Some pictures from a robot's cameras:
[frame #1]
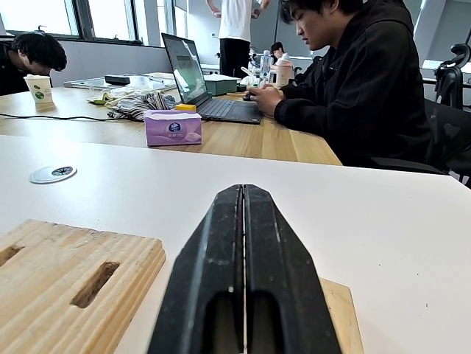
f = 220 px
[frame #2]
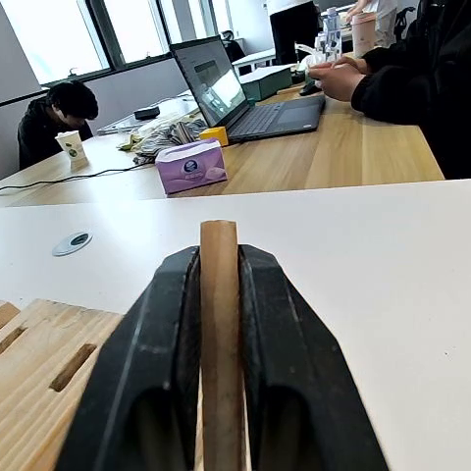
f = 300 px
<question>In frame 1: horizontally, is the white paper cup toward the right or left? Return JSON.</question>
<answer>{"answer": "left"}</answer>
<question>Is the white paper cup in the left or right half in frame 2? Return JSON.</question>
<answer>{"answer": "right"}</answer>
